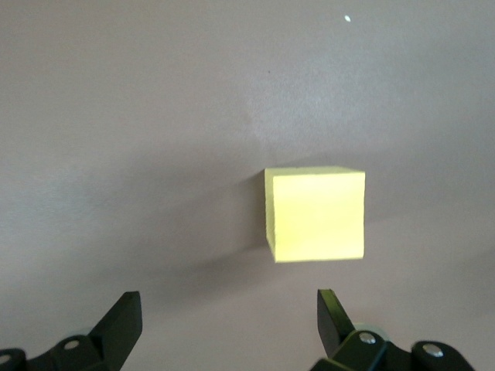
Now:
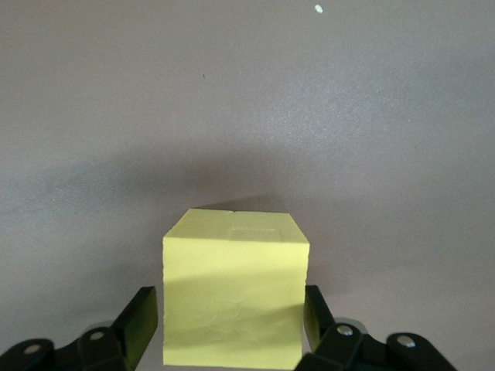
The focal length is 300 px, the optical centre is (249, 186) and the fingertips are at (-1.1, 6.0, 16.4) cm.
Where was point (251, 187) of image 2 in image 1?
[307, 150]
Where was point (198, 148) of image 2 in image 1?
[266, 126]
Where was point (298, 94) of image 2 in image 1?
[337, 80]
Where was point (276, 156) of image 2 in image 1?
[323, 126]
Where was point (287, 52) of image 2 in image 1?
[326, 50]
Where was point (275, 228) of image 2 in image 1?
[337, 169]
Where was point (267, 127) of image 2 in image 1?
[316, 105]
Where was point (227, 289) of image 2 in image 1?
[314, 208]
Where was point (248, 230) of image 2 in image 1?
[319, 173]
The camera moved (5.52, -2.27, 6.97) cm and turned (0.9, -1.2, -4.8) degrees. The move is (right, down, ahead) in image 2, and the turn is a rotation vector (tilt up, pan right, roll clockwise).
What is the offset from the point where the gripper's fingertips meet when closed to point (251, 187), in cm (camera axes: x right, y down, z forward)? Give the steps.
Same point in image 1: (307, 150)
Lens distortion: small
Without the rotation = (307, 150) rotated by (-0.9, 1.2, 4.8) degrees = (316, 160)
Parallax in x = 316 - 251 = 65 px
Pixels from centre = 316 - 249 = 67 px
Depth = (focal length × move right - pixels from centre × move ahead) / parallax = (300 × 5.52 - 67 × 6.97) / 65 = (1656 - 466.99) / 65 = 1189.01 / 65 = 18.3 cm
Right of the camera = (x - centre x) × depth / focal length = (251 - 249) × 18.3 / 300 = 0.1 cm
Down from the camera = (y - centre y) × depth / focal length = (187 - 186) × 18.3 / 300 = 0.1 cm
From the fingertips = (right, down, depth) - fingertips = (0.1, 0.1, 18.3) - (-1.1, 6.0, 16.4) = (1.2, -5.9, 1.9) cm
Between the fingers? no
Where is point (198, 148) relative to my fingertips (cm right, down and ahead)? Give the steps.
Same point in image 1: (266, 126)
Lens distortion: small
Without the rotation = (266, 126) rotated by (-0.9, 1.2, 4.8) degrees = (277, 133)
Parallax in x = 277 - 198 = 79 px
Pixels from centre = 277 - 249 = 28 px
Depth = (focal length × move right - pixels from centre × move ahead) / parallax = (300 × 5.52 - 28 × 6.97) / 79 = (1656 - 195.16) / 79 = 1460.84 / 79 = 18.5 cm
Right of the camera = (x - centre x) × depth / focal length = (198 - 249) × 18.5 / 300 = -3.1 cm
Down from the camera = (y - centre y) × depth / focal length = (148 - 186) × 18.5 / 300 = -2.3 cm
From the fingertips = (right, down, depth) - fingertips = (-3.1, -2.3, 18.5) - (-1.1, 6.0, 16.4) = (-2.0, -8.3, 2.1) cm
Between the fingers? no
